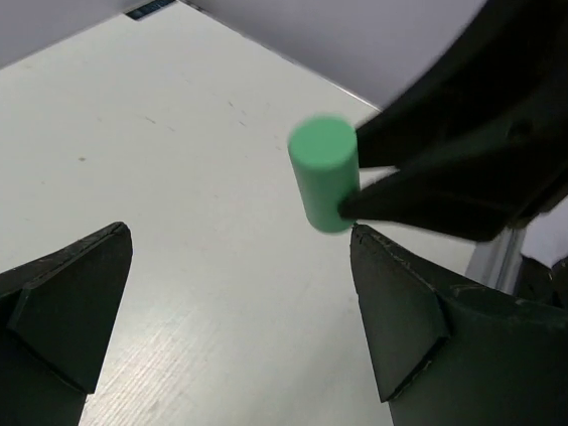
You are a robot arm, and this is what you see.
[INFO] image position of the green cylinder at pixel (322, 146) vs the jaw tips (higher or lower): Higher.
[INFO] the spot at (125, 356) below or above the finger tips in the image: Below.
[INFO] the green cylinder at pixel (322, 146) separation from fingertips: 0.049 m.
